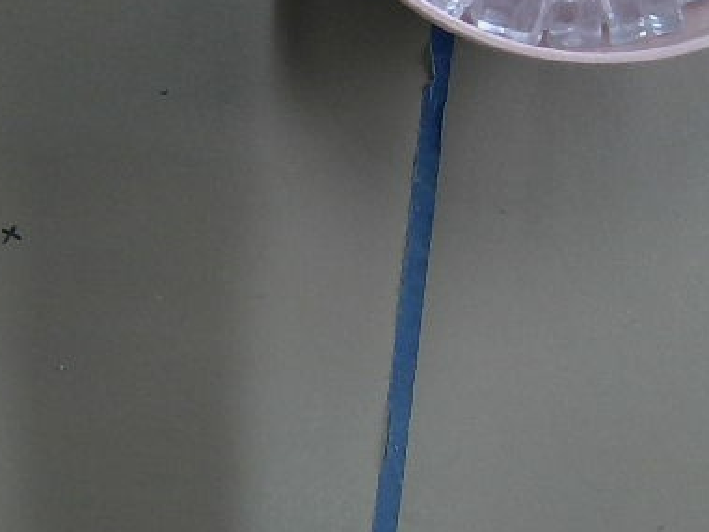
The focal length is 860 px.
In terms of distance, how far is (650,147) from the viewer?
0.355 meters

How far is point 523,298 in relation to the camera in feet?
1.181

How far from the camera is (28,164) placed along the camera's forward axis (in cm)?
35.4

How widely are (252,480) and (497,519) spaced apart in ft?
0.346

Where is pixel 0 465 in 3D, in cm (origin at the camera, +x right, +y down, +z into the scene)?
(-14.9, 8.4, 36.5)

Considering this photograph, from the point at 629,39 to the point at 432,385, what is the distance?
0.520ft

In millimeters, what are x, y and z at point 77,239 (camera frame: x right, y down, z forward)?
(-115, -11, 357)

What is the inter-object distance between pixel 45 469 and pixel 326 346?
0.129 meters

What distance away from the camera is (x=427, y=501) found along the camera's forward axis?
0.367 m

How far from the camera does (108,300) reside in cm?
35.9

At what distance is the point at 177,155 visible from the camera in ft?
1.163

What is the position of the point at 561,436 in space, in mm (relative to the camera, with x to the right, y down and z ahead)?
(87, 72, 365)

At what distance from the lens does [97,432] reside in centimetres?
36.4

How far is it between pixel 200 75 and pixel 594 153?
6.53 inches

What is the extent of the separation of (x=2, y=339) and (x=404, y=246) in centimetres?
17.2

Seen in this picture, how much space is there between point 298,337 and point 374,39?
0.127 metres

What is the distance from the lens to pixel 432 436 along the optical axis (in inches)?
14.35

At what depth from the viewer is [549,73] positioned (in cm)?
35.2
